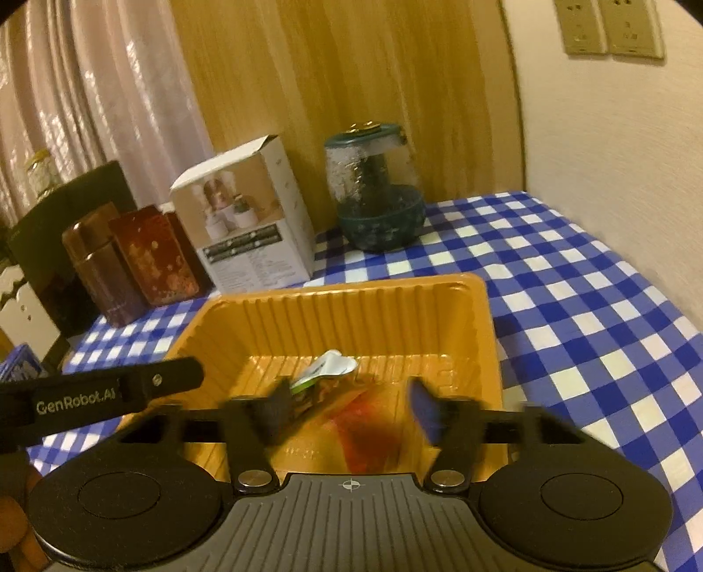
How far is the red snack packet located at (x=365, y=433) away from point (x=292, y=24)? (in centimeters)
52.0
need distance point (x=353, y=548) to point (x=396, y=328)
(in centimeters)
24.3
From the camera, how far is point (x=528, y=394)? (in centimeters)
22.3
